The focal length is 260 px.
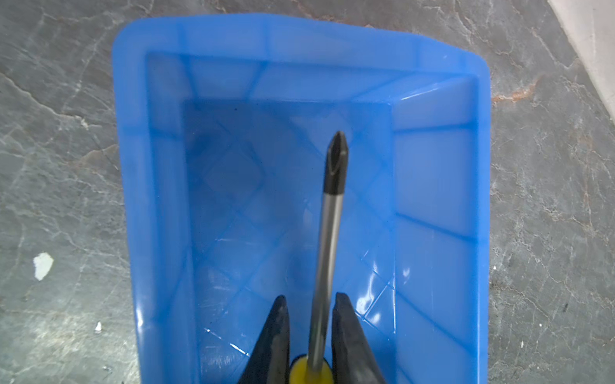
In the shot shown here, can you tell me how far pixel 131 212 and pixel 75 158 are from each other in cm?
6.8

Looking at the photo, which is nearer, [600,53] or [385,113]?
[385,113]

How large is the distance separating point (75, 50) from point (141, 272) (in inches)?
3.81

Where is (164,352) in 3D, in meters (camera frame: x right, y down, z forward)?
(-0.041, 0.043, 0.081)

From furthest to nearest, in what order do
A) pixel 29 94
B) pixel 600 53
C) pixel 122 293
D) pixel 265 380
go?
pixel 600 53, pixel 122 293, pixel 29 94, pixel 265 380

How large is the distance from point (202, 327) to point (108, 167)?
3.32 inches

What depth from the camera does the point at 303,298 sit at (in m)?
0.15

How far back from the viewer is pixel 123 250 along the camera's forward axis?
123 millimetres

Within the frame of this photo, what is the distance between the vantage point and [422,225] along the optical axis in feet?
0.47

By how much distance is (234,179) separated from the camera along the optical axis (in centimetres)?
13.1

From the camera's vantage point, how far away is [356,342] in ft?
0.25

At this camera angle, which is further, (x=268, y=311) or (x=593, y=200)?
(x=593, y=200)

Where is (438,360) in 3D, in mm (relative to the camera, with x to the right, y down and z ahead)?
(69, 82, 145)

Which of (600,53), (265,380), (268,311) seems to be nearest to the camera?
(265,380)

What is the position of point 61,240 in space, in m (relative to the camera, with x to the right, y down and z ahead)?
(-0.104, 0.018, 0.115)

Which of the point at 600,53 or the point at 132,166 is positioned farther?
the point at 600,53

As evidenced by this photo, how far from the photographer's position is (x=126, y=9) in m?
0.11

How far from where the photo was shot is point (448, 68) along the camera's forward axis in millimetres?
97

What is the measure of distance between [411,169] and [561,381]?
0.942 ft

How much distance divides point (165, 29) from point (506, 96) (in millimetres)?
232

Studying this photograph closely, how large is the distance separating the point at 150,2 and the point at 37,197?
0.297 ft

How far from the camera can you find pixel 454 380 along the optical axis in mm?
137

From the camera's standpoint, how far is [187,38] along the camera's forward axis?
66mm
